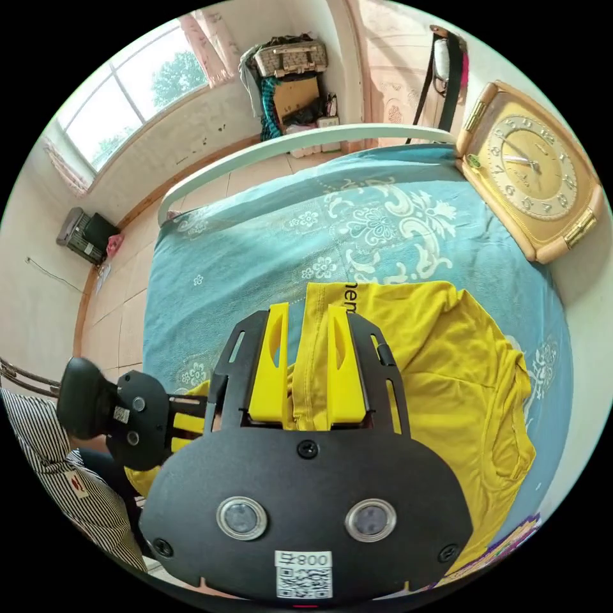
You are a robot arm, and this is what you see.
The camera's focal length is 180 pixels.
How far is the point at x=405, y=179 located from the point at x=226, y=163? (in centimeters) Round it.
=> 46
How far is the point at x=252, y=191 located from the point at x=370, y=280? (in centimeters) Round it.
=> 41
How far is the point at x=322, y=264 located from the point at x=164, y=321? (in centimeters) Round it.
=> 37
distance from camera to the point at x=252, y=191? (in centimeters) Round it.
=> 42
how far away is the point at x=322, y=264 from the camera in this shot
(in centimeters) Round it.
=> 32
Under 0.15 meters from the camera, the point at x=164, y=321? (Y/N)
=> N
